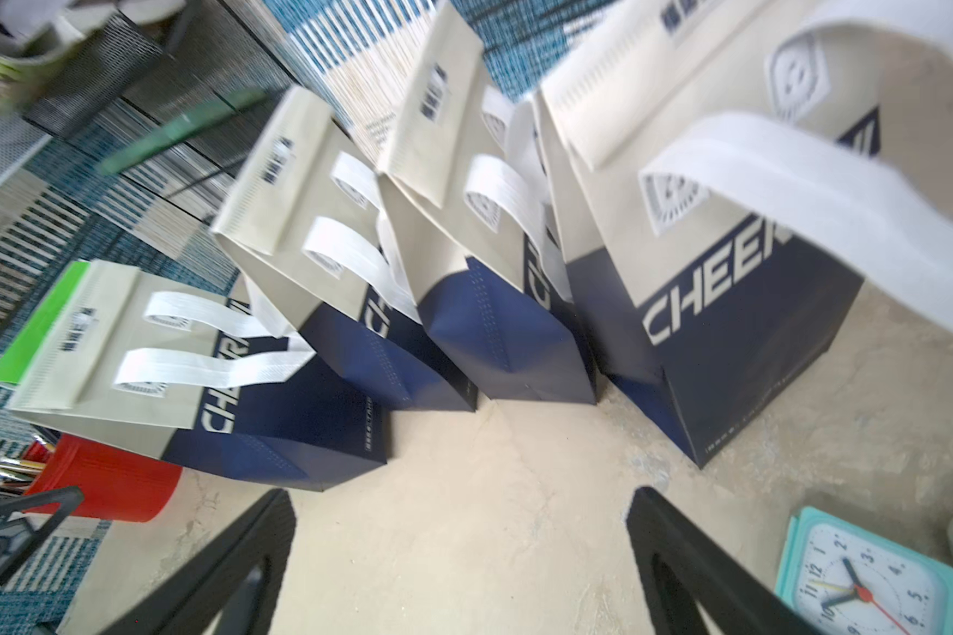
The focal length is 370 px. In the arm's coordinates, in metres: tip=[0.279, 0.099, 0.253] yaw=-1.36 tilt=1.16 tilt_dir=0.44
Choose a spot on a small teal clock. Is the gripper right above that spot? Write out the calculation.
Small teal clock: at (859, 581)
Going straight down, the gripper lands at: (615, 570)
Gap right in the picture ≈ 0.127 m
Gap up in the picture ≈ -0.008 m
Picture right, in the arm's axes = (cos(yaw), sin(yaw)) = (cos(-1.36), sin(-1.36)) = (0.209, -0.978)
Picture up, in the arm's axes = (-sin(yaw), cos(yaw)) = (0.978, 0.209)
Move = gap right × picture right + gap up × picture up = 0.127 × (0.209, -0.978) + (-0.008) × (0.978, 0.209) = (0.019, -0.126) m
Target = tip + move = (0.279, 0.099) + (0.019, -0.126) = (0.298, -0.027) m
Distance to move = √(0.019² + (-0.126)²) = 0.127 m
Lined up (within 0.02 m)? 0.127 ≥ 0.02, so no
